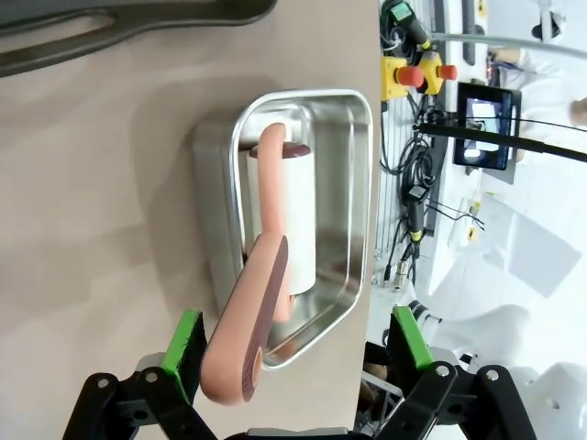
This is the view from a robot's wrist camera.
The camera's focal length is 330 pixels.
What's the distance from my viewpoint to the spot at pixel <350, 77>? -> 29.2 centimetres
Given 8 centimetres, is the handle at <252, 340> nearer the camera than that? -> no
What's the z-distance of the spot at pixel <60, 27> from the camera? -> 11.6 centimetres
